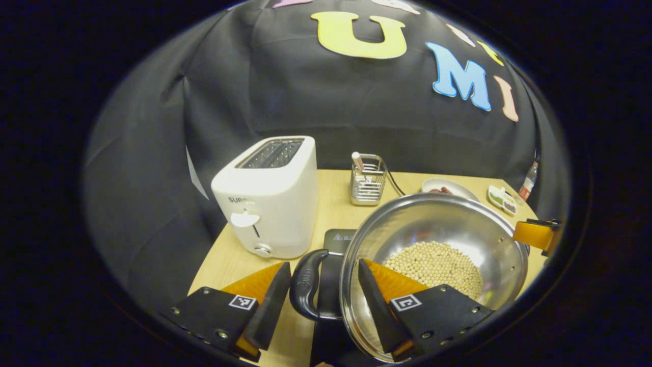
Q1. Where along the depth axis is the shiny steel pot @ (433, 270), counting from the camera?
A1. About 6.6 inches.

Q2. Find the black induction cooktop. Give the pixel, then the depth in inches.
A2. (338, 238), 9.9 inches

